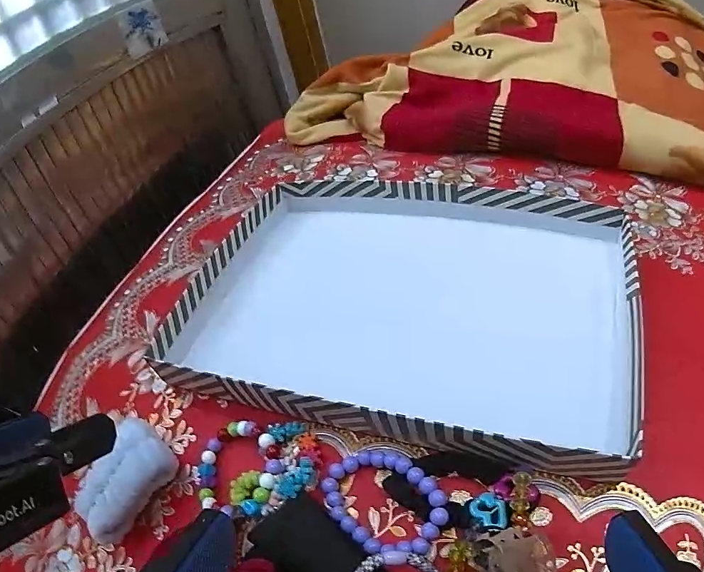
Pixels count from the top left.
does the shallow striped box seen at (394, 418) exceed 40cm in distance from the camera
No.

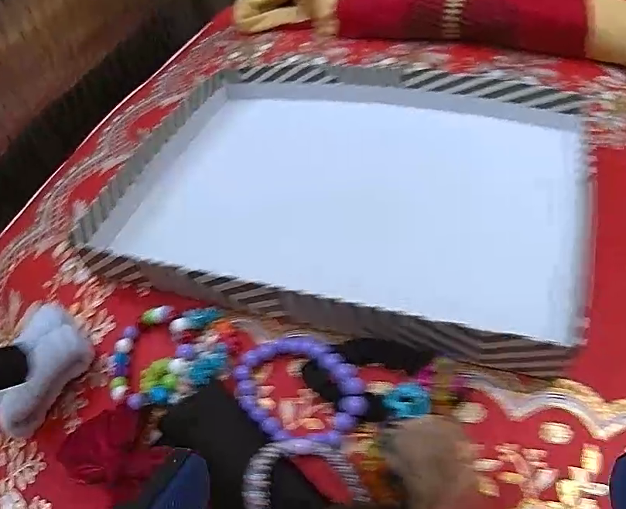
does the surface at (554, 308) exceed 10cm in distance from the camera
Yes.

